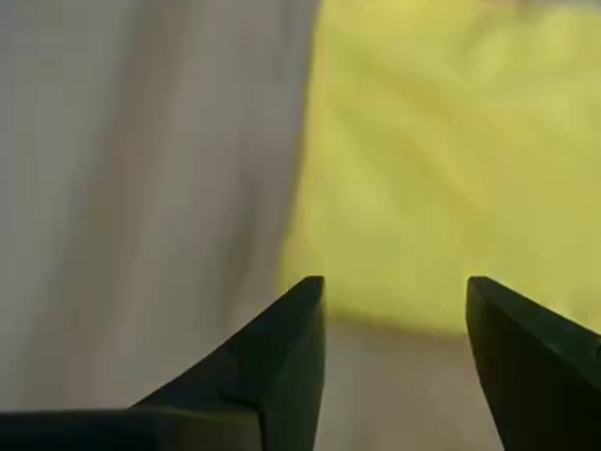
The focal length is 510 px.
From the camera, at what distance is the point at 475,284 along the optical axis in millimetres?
103

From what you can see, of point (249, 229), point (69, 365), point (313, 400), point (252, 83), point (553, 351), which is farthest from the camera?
point (252, 83)

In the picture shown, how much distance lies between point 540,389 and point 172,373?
13.5 cm

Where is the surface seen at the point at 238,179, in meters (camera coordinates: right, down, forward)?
(-0.024, -0.019, 0.212)

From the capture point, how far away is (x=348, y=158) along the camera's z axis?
0.22 metres

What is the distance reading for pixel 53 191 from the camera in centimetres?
20.5

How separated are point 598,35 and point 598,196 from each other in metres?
0.11

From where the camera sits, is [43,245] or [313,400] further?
[43,245]

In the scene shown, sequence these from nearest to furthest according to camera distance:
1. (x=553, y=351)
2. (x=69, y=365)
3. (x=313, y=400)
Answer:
(x=553, y=351)
(x=313, y=400)
(x=69, y=365)

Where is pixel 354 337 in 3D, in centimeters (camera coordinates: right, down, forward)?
(2.0, 4.1, 18.8)

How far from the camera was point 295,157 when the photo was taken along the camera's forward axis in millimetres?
218

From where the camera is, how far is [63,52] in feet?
0.77

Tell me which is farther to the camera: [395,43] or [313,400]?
[395,43]

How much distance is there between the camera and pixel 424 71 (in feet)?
0.80

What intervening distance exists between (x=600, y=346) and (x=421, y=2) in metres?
0.24

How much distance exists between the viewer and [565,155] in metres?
0.23

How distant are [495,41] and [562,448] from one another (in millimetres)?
239

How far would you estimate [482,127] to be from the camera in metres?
0.23

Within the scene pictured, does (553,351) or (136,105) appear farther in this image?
(136,105)

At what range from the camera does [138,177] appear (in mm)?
210

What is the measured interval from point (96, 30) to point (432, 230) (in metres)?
0.18

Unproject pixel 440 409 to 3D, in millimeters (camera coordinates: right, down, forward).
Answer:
(50, 66, 179)

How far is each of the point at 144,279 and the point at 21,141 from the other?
78 mm
